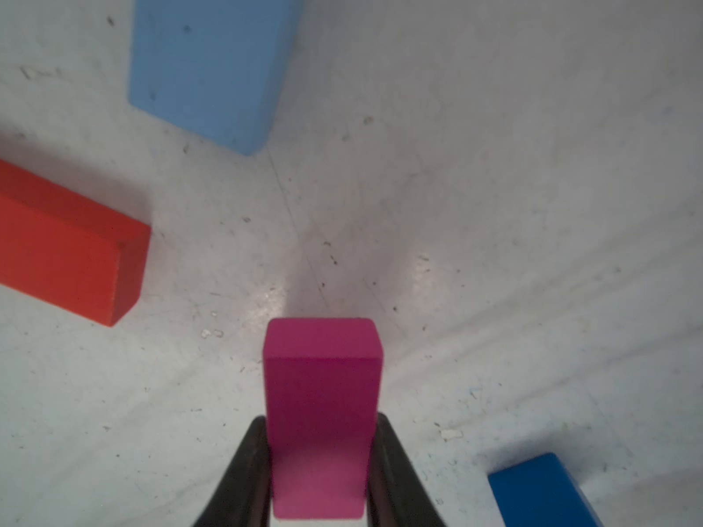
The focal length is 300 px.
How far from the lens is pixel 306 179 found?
4.94 inches

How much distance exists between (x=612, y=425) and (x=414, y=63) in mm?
203

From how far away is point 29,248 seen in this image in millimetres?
100

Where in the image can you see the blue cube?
(543, 493)

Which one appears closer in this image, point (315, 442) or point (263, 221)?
point (315, 442)

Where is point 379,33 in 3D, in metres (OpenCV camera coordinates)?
(0.010, -0.079, 0.110)

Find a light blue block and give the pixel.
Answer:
(206, 68)

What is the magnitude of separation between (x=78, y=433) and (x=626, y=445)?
33.6cm

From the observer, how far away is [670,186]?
0.430ft

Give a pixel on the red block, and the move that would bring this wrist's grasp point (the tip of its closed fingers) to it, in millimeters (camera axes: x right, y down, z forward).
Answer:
[13, 229], offset (-116, -63, 2)

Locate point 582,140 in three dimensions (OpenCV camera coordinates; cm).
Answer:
(9.0, -4.5, 12.5)

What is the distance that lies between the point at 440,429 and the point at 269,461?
0.434 ft

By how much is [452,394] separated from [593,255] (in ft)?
0.30

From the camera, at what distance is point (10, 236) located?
0.321 feet

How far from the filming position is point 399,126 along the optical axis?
12.1cm

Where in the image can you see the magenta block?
(322, 411)

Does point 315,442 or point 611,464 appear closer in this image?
point 315,442

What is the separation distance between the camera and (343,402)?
0.235 feet

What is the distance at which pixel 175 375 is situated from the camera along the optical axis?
16.3 centimetres

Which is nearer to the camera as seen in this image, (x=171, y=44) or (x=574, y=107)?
(x=171, y=44)

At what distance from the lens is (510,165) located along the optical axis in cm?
12.8
